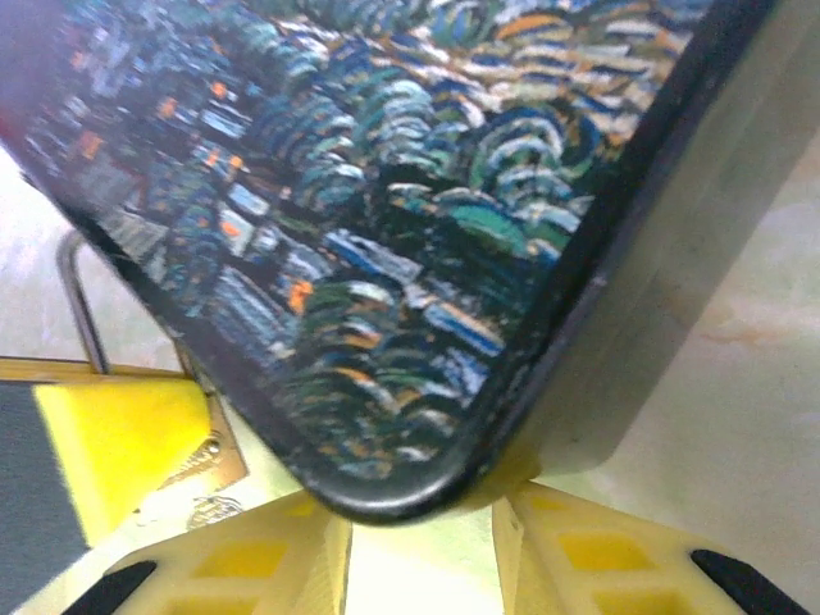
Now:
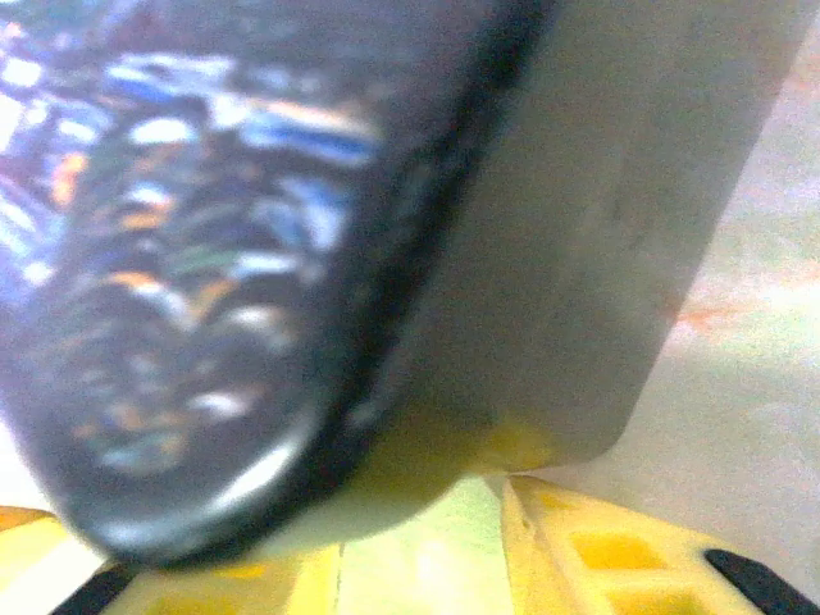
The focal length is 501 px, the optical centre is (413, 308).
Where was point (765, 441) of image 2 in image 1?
[802, 442]
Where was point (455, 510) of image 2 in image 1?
hidden
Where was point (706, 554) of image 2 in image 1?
on the gripper
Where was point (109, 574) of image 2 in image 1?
on the gripper
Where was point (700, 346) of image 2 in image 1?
[750, 362]
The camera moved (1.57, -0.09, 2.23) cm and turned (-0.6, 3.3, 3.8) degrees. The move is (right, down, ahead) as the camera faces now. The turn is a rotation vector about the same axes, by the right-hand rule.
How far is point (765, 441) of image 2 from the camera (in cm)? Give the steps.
Same point in image 1: (802, 442)
Lens distortion: small
Corrected for the turn = (802, 442) rotated by (0.6, -3.3, -3.8) degrees = (764, 407)
Parallax in y = 407 - 441 = -34 px
Pixels from centre = 407 - 308 = 99 px
Depth = (focal length × move down - pixels from centre × move ahead) / parallax = (501 × (-0.09) - 99 × 2.23) / (-34) = (-45.09 - 220.77) / (-34) = -265.86 / (-34) = 7.8 cm
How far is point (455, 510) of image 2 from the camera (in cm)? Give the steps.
Same point in image 1: hidden, so can't triangulate
Depth ≈ 10.3 cm
